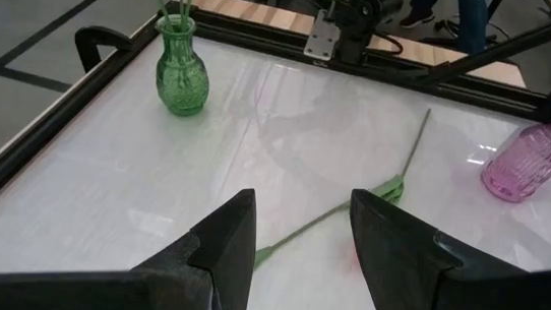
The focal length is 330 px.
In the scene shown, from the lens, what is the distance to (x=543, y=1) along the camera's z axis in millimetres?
3143

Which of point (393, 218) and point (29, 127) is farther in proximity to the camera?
point (29, 127)

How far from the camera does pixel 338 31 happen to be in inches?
25.50

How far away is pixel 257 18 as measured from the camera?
0.687 metres

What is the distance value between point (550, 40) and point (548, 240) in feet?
0.958

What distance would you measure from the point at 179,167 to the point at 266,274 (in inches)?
7.03

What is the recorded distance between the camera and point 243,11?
702 millimetres

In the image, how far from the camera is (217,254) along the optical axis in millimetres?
64

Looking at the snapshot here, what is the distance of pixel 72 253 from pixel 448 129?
555 mm

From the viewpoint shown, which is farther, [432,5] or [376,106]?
[432,5]

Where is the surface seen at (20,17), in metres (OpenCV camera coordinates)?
(-1.664, -0.897, 2.102)

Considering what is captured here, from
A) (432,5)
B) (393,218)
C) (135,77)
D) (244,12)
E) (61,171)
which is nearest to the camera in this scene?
(393,218)

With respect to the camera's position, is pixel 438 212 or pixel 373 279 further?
pixel 438 212

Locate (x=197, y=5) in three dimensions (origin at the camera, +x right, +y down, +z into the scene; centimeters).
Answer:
(-16.6, -32.0, 69.5)

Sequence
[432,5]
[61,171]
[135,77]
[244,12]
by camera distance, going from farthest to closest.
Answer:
[432,5] → [244,12] → [135,77] → [61,171]

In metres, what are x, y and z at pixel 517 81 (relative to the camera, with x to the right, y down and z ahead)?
(0.479, -0.145, 0.643)

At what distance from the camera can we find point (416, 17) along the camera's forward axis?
2522mm

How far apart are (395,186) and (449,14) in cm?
280.1

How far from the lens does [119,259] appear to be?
1.132ft

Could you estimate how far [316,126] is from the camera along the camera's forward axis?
19.99 inches

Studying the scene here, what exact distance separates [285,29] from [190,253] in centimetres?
65.5

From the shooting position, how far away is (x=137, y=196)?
0.395m

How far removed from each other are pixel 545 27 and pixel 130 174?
0.624 metres
